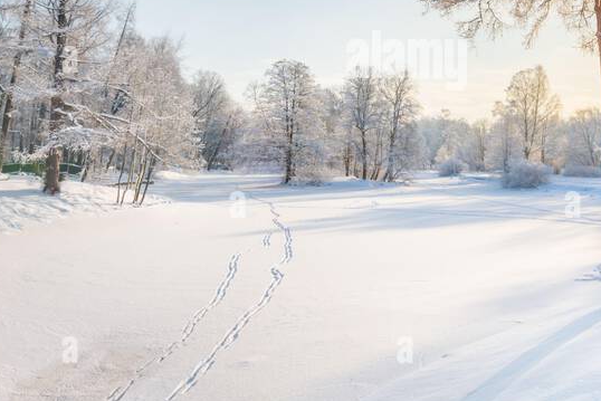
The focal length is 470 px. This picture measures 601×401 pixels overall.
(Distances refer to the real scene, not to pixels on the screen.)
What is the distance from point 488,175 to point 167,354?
45497 millimetres

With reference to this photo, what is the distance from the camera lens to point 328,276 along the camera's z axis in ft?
35.0

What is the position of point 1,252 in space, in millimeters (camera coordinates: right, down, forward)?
(-6422, 869, 13095)

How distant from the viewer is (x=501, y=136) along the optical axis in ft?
191

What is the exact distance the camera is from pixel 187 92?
42.1 metres

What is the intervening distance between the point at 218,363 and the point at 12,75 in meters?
21.0

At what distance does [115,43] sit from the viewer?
75.1 ft

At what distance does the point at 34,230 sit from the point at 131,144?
7.00 m

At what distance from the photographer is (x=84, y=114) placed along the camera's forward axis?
20.8 meters

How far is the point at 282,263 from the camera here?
1226 centimetres

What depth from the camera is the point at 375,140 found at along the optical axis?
49.7 meters

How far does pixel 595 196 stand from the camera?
97.5ft

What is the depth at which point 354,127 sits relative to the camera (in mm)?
49569

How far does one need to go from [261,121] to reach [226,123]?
1964 centimetres

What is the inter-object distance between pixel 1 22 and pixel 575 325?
86.5 ft

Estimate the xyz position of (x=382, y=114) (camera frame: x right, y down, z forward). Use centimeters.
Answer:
(937, -952, 4815)

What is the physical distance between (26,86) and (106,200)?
19.8ft

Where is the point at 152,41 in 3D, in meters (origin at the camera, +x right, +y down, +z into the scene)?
(-12.39, -14.96, 44.37)
